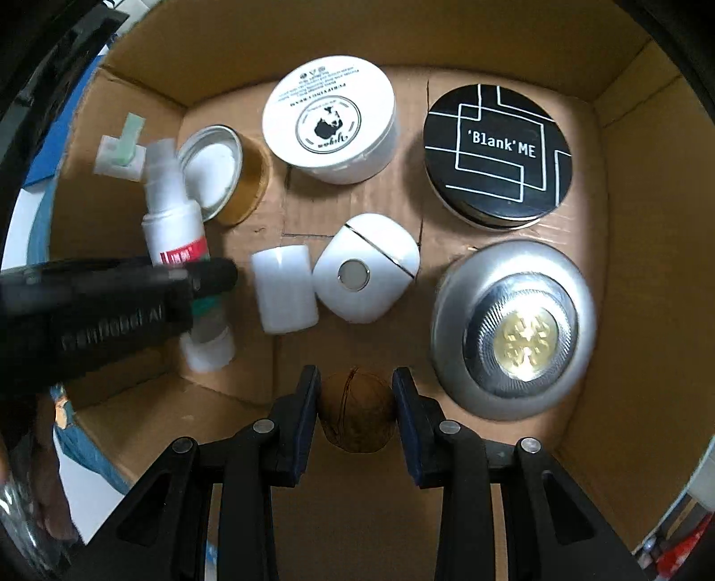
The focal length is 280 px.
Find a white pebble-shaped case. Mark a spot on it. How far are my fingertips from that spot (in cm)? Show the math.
Where the fingertips would meet: pixel (358, 379), depth ≈ 12.9 cm
White pebble-shaped case: pixel (367, 279), depth ≈ 12.4 cm
Forward = object depth − fingertip depth = 12.4 − 12.9 = -0.5 cm
Right of the fingertips ≈ 0.4 cm
Down from the fingertips ≈ -4.7 cm
Straight-line distance = √(forward² + right² + down²) = √((-0.5)² + 0.4² + (-4.7)²) = 4.7 cm
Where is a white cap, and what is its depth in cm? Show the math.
Position in the image: (283, 288)
Edges: (277, 247), (293, 331)
Size in pixels = √((293 − 277)² + (331 − 247)²) = 86 px
True size ≈ 4.2 cm
Depth = focal length × true size / size in pixels = 280 × 4.2 / 86 = 13.7 cm
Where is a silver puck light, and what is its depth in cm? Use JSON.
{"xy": [514, 330], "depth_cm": 7.7}
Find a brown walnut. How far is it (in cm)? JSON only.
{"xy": [356, 414], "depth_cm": 9.6}
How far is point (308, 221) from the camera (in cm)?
14.6
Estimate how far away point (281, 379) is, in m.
0.164
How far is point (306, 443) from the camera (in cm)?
8.0
